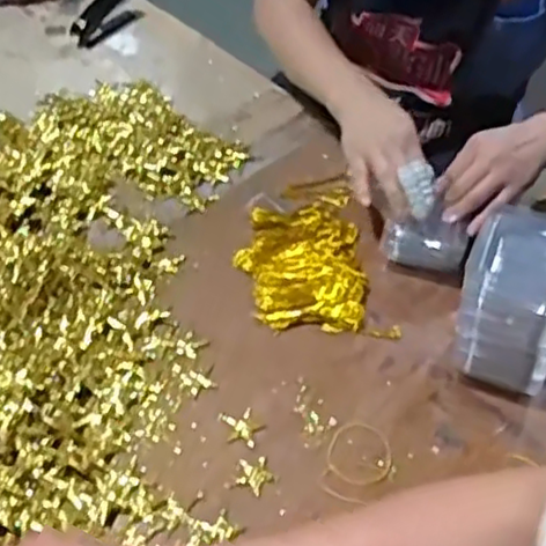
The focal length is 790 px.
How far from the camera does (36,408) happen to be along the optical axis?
0.646 m

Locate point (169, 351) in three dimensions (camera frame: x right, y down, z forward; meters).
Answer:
(-0.094, 0.071, 0.727)

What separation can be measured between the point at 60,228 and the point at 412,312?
14.26 inches

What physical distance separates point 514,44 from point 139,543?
0.748m

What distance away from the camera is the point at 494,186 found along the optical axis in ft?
2.484

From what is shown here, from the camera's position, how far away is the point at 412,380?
705 mm

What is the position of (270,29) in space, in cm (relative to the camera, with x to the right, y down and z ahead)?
(-0.3, -28.3, 91.6)

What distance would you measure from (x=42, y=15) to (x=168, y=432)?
663mm

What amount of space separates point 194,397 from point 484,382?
0.257 meters

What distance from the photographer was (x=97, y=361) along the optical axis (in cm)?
70.4

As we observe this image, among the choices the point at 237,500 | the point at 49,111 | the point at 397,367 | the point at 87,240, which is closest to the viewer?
the point at 237,500

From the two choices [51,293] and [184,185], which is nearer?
[51,293]

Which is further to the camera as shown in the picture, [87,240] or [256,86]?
[256,86]

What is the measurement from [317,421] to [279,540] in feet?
0.799

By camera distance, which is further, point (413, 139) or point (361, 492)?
point (413, 139)

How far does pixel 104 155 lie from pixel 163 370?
28.5 centimetres

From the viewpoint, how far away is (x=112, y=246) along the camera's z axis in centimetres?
80.6

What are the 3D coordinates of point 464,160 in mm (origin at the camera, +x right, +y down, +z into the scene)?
(186, -110, 761)

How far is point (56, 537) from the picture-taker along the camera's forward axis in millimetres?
459

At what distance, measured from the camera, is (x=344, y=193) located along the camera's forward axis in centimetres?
85.2

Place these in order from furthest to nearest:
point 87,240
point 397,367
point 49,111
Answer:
1. point 49,111
2. point 87,240
3. point 397,367

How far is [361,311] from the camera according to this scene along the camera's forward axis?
735mm

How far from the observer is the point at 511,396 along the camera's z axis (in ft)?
2.289
